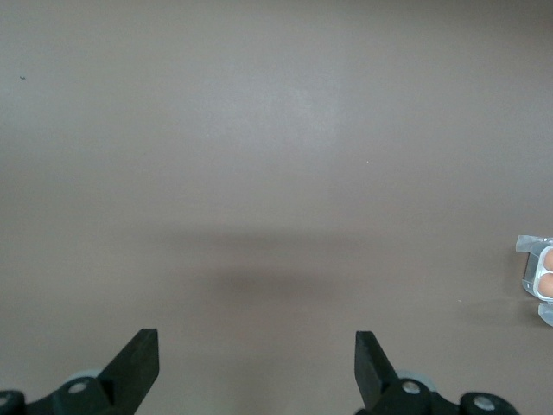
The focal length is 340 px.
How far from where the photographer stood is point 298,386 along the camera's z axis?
0.630 meters

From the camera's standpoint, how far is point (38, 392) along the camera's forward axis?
62.3 centimetres

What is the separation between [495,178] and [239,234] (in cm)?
45.7

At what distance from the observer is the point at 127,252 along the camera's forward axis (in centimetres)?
59.0

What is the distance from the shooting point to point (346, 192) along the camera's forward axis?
57.9 centimetres

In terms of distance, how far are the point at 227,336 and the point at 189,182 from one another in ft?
0.947

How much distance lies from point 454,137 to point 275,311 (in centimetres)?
43.7

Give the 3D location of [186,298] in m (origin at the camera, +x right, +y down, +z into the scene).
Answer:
(-0.168, 0.158, 0.604)

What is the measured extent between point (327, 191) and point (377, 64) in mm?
224

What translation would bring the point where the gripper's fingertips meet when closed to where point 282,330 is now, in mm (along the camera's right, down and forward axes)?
(16, 157, 450)

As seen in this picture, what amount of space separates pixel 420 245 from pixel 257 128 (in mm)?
352

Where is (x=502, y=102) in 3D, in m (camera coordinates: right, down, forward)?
(0.377, -0.184, 0.560)

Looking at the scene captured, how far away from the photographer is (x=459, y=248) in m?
0.596

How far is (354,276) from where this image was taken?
0.601 m

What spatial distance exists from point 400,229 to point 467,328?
23.2 cm

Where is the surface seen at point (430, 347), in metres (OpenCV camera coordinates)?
(0.284, 0.254, 0.622)

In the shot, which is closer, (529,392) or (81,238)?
(81,238)

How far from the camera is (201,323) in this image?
0.611 metres

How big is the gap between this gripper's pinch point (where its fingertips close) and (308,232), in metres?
0.430

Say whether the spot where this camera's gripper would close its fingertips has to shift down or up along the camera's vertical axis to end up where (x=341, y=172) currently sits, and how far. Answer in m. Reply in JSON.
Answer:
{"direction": "up", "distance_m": 0.129}

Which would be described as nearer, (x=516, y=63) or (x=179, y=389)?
(x=516, y=63)

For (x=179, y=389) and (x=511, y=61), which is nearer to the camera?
(x=511, y=61)

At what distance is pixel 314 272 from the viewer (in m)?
0.599

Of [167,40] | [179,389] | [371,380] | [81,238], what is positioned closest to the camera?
[371,380]

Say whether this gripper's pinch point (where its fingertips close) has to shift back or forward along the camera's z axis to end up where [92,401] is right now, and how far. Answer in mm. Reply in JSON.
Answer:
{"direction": "back", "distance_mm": 67}

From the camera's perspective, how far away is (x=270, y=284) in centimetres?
60.1

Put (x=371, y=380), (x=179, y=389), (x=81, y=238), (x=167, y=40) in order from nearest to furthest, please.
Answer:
(x=371, y=380) < (x=167, y=40) < (x=81, y=238) < (x=179, y=389)
